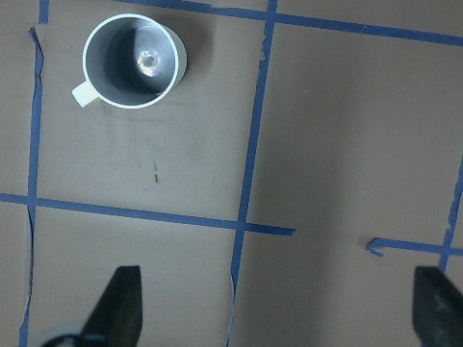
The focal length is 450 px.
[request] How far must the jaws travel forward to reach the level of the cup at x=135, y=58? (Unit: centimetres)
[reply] 33.3 cm or so.
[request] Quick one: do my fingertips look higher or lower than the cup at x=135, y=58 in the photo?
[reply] The fingertips are lower in the photo.
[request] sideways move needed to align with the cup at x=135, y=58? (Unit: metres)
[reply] My estimate is 0.126 m left.
